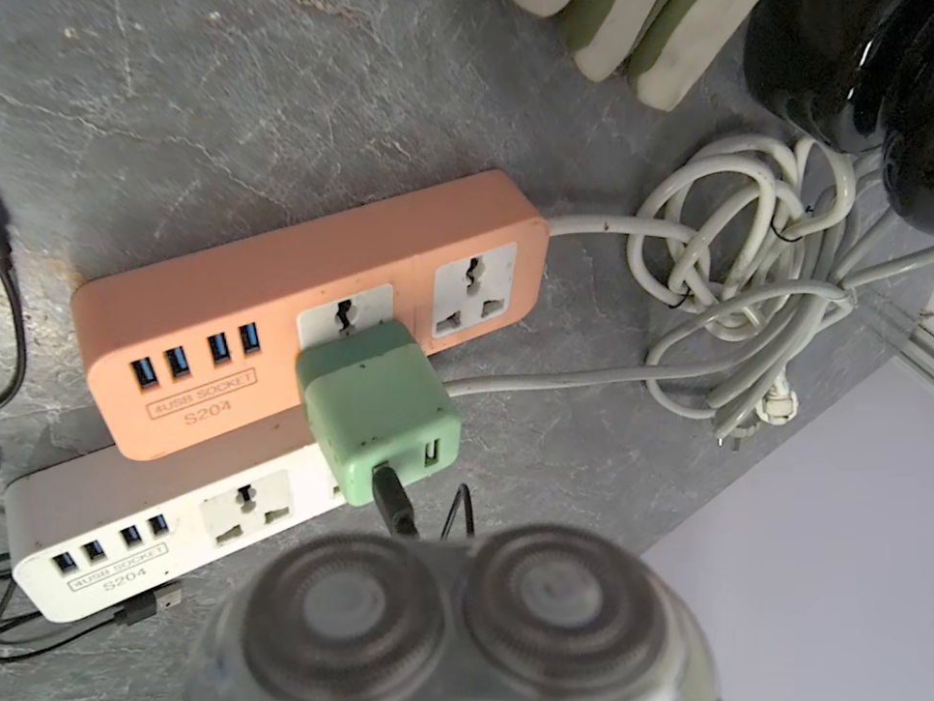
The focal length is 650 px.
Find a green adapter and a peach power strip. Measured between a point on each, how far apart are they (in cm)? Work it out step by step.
Green adapter: pixel (381, 411), depth: about 19.8 cm
Peach power strip: pixel (194, 331), depth: about 18.8 cm
Offset in the image plane: about 5.8 cm
Depth offset = 19.8 - 18.8 = 1.0 cm
Straight-line distance = sqrt(offset in the image plane^2 + depth offset^2) = sqrt(5.8^2 + 1.0^2) = 5.9 cm
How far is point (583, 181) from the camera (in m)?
0.275
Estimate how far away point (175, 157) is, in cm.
18.5
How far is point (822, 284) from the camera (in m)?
0.344
